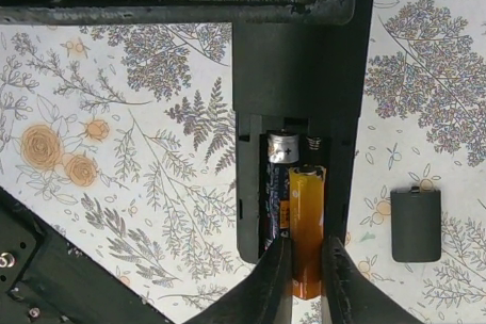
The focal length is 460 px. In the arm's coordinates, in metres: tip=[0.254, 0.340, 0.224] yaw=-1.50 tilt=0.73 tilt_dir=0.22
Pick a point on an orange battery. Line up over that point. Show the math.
Orange battery: at (309, 222)
Spot straight below the gripper: (348, 171)
Offset right in the picture ~ 0.003 m
Offset up in the picture ~ 0.011 m, after correcting for the viewing angle (in raw pixels, the point is below the landing spot)
Picture right, in the arm's axes = (cos(yaw), sin(yaw)) = (cos(-1.50), sin(-1.50)) = (0.071, -0.997)
Picture up, in the arm's axes = (-sin(yaw), cos(yaw)) = (0.997, 0.071)
Move = offset right * picture right + offset up * picture up = 0.003 * (0.071, -0.997) + 0.011 * (0.997, 0.071) = (0.011, -0.002) m
Target = tip + move = (0.254, 0.340) + (0.011, -0.002) = (0.265, 0.338) m
Length of the move = sqrt(0.011**2 + (-0.002)**2) = 0.011 m
Already lined up (within 0.02 m)? 0.011 < 0.02, so yes
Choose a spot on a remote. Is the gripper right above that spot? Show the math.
Remote: at (300, 77)
Spot straight below the gripper: (348, 171)
Offset right in the picture ~ 0.001 m
Offset up in the picture ~ 0.052 m
Picture right, in the arm's axes = (cos(yaw), sin(yaw)) = (cos(-1.50), sin(-1.50)) = (0.071, -0.997)
Picture up, in the arm's axes = (-sin(yaw), cos(yaw)) = (0.997, 0.071)
Move = offset right * picture right + offset up * picture up = 0.001 * (0.071, -0.997) + 0.052 * (0.997, 0.071) = (0.052, 0.003) m
Target = tip + move = (0.254, 0.340) + (0.052, 0.003) = (0.306, 0.343) m
Length of the move = sqrt(0.052**2 + 0.003**2) = 0.052 m
Lined up (within 0.02 m)? 0.052 >= 0.02, so no
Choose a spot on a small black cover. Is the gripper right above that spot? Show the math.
Small black cover: at (415, 226)
Spot straight below the gripper: (348, 171)
Offset right in the picture ~ 0.052 m
Offset up in the picture ~ -0.042 m
Picture right, in the arm's axes = (cos(yaw), sin(yaw)) = (cos(-1.50), sin(-1.50)) = (0.071, -0.997)
Picture up, in the arm's axes = (-sin(yaw), cos(yaw)) = (0.997, 0.071)
Move = offset right * picture right + offset up * picture up = 0.052 * (0.071, -0.997) + (-0.042) * (0.997, 0.071) = (-0.038, -0.055) m
Target = tip + move = (0.254, 0.340) + (-0.038, -0.055) = (0.216, 0.285) m
Length of the move = sqrt((-0.038)**2 + (-0.055)**2) = 0.067 m
Lined up (within 0.02 m)? 0.067 >= 0.02, so no
